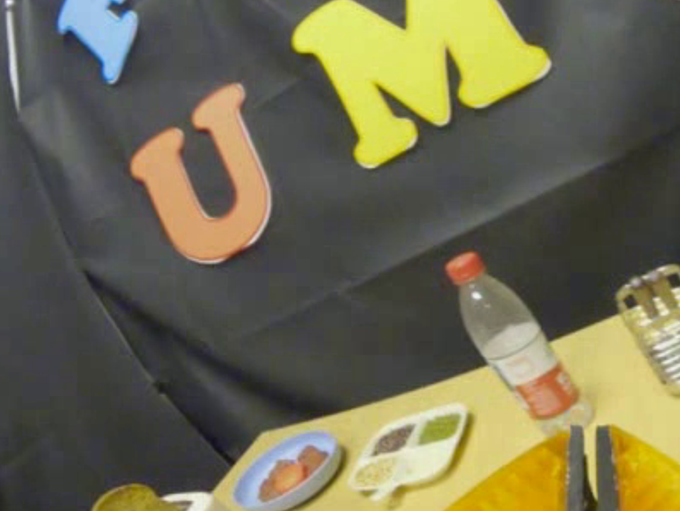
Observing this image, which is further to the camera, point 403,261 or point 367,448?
point 403,261

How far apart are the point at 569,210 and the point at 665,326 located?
385mm

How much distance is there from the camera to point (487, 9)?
751 mm

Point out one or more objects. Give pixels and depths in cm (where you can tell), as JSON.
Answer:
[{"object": "metal rack", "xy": [675, 330], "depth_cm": 43.3}, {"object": "water bottle", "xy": [516, 345]}, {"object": "divided dish", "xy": [411, 450], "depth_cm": 64.2}, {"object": "blue plate", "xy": [286, 474], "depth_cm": 76.0}]

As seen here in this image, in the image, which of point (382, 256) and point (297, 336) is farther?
point (297, 336)

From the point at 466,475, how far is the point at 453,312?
1.362 feet

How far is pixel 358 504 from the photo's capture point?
1.977 ft

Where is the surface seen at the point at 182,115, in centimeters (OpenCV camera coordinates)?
(-33.9, -28.4, 104.2)

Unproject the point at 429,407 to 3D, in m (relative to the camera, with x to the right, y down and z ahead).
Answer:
(0.110, 0.247, 0.765)

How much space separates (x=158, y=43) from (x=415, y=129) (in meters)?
0.61

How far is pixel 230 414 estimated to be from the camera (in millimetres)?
1159

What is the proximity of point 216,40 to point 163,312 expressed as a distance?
2.015ft

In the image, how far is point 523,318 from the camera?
1.582 ft

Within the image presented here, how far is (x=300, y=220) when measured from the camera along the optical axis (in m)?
0.98

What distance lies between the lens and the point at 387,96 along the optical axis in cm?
86.6

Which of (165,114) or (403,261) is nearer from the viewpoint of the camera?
(403,261)

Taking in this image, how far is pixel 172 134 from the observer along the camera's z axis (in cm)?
105.9

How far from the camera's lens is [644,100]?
682mm
